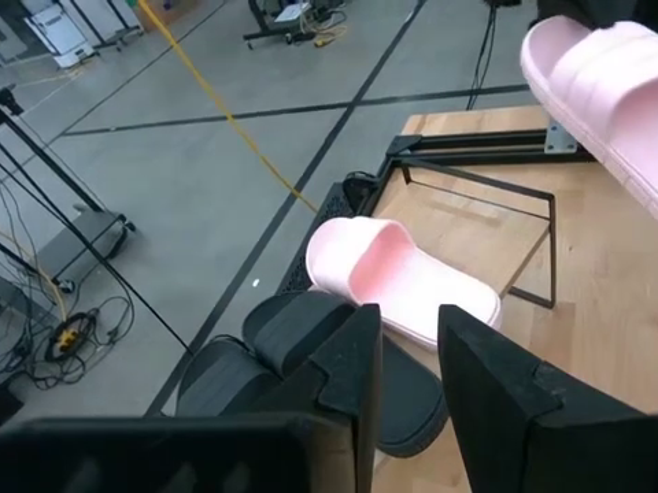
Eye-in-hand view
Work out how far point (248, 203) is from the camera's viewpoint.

2567 millimetres

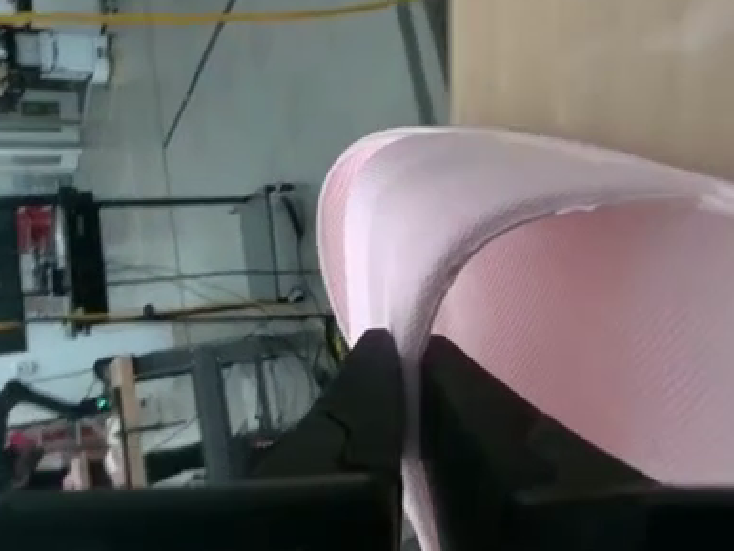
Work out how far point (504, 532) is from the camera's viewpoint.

63 millimetres

